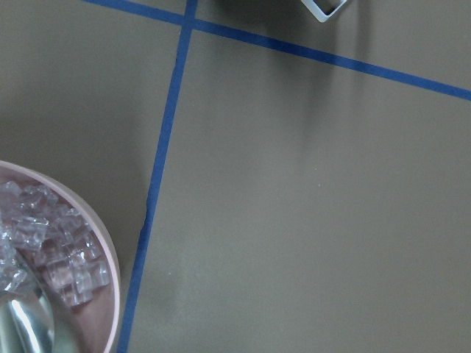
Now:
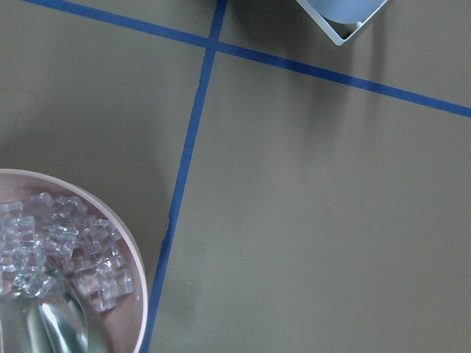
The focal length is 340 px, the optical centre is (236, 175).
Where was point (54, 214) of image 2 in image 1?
[22, 204]
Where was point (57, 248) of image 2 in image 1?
[26, 240]
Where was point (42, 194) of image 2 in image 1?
[8, 183]
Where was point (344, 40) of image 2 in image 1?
[327, 16]
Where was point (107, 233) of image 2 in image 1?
[79, 223]
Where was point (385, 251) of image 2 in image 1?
[371, 236]
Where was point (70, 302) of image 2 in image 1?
[41, 298]
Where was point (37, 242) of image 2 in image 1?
[5, 234]
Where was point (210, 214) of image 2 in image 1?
[190, 202]
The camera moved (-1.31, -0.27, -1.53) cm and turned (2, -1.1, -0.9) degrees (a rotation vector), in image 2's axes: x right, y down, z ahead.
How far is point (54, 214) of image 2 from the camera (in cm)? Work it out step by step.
In image 1: (22, 204)
Lens distortion: small
With the camera's turn undone = (22, 204) rotated by (-2, 1.1, 0.9) degrees = (30, 212)
Shift in x = 30 - 54 = -24 px
Pixels from centre = 30 - 236 = -206 px
Depth = (focal length * move right - pixels from centre * move ahead) / shift = (340 * (-1.31) - (-206) * (-1.53)) / (-24) = (-445.4 - 315.18) / (-24) = -760.58 / (-24) = 31.7 cm
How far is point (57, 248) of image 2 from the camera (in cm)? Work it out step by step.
In image 1: (26, 240)
Lens distortion: small
With the camera's turn undone = (26, 240) rotated by (-2, 1.1, 0.9) degrees = (32, 248)
Shift in x = 32 - 57 = -25 px
Pixels from centre = 32 - 236 = -204 px
Depth = (focal length * move right - pixels from centre * move ahead) / shift = (340 * (-1.31) - (-204) * (-1.53)) / (-25) = (-445.4 - 312.12) / (-25) = -757.52 / (-25) = 30.3 cm
